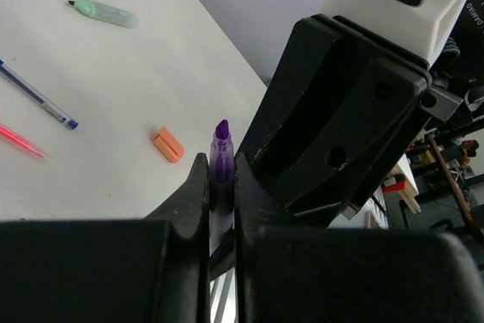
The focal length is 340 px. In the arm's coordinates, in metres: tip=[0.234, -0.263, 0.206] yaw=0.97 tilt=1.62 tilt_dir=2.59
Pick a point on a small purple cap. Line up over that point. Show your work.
Small purple cap: pixel (222, 130)
Going straight down, the gripper lands at: (30, 271)
Error right in the picture ≈ -0.026 m (as if seen from straight overhead; perspective puts the point's pixel right of the landing spot)
Error up in the picture ≈ -0.014 m (as if seen from straight overhead; perspective puts the point's pixel above the landing spot)
Picture right, in the arm's axes = (cos(yaw), sin(yaw)) = (cos(0.97), sin(0.97)) = (0.565, 0.825)
Picture up, in the arm's axes = (-sin(yaw), cos(yaw)) = (-0.825, 0.565)
Move = error right × picture right + error up × picture up = -0.026 × (0.565, 0.825) + (-0.014) × (-0.825, 0.565) = (-0.003, -0.029) m
Target = tip + move = (0.234, -0.263) + (-0.003, -0.029) = (0.231, -0.292) m
Length of the move = √((-0.003)² + (-0.029)²) = 0.029 m
Lined up before the move (within 0.02 m)? 0.029 ≥ 0.02, so no
